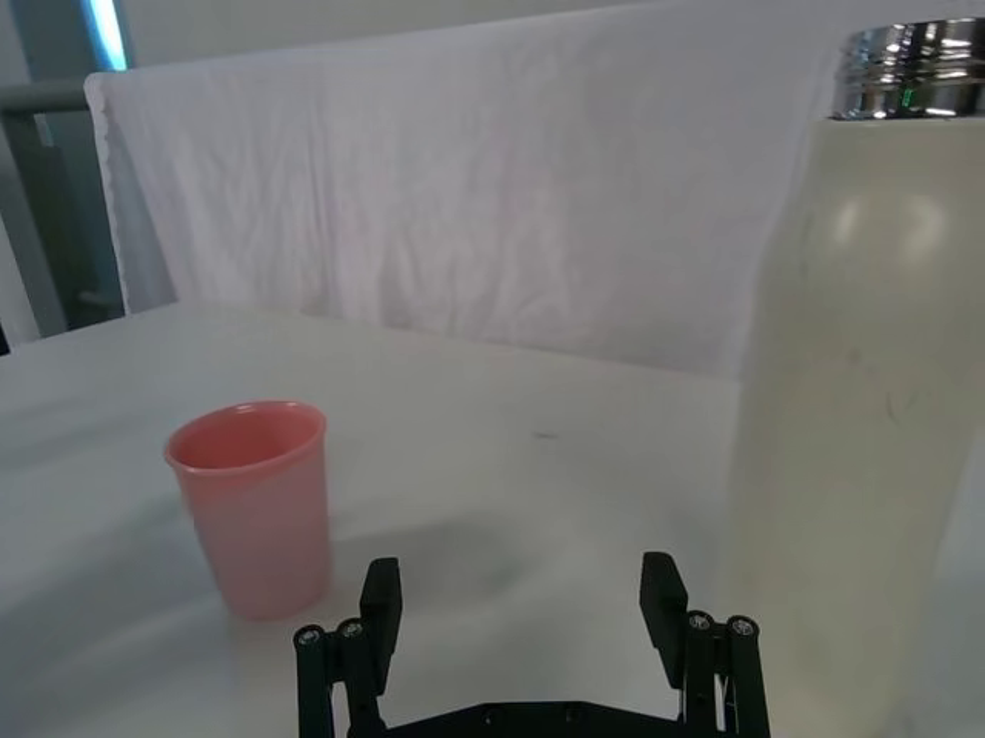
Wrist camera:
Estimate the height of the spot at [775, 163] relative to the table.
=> 175 mm
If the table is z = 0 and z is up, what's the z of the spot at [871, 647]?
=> 48 mm
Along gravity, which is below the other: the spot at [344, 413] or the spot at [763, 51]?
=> the spot at [344, 413]
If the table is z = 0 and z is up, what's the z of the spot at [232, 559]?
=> 38 mm
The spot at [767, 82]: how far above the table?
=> 237 mm
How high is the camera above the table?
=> 202 mm
